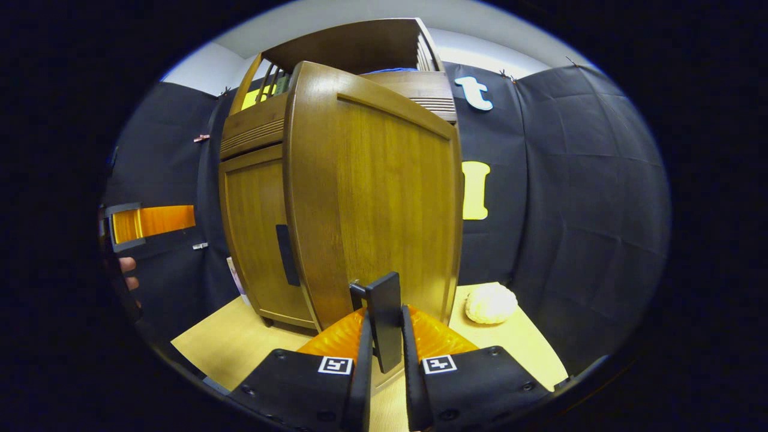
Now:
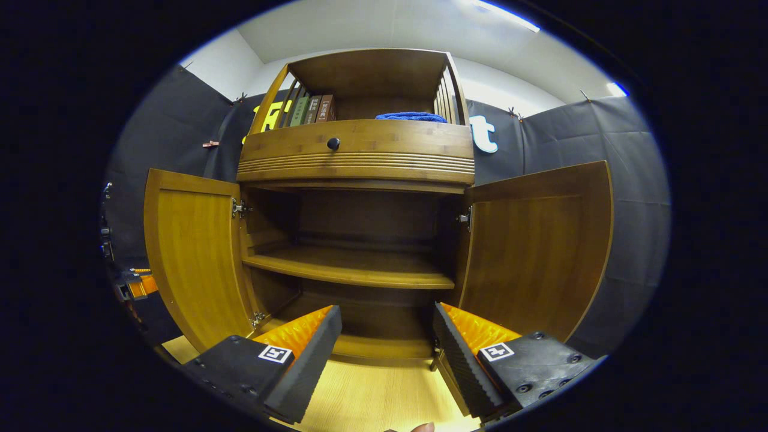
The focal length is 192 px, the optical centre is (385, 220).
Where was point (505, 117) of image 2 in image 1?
[497, 79]
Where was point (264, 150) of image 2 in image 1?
[242, 126]
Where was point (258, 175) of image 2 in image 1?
[238, 149]
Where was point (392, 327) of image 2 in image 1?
hidden
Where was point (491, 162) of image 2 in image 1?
[488, 119]
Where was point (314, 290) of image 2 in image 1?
hidden
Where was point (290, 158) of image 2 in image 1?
[265, 127]
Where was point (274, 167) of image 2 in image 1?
[252, 139]
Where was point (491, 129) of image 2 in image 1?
[483, 89]
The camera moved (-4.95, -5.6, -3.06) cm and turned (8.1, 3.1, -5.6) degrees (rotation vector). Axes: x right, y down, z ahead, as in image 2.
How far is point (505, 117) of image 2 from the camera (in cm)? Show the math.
Same point in image 1: (497, 79)
Lens distortion: too large to triangulate
Estimated depth ≈ 94.9 cm
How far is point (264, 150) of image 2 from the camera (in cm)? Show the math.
Same point in image 1: (242, 126)
Lens distortion: too large to triangulate
Estimated depth ≈ 35.4 cm
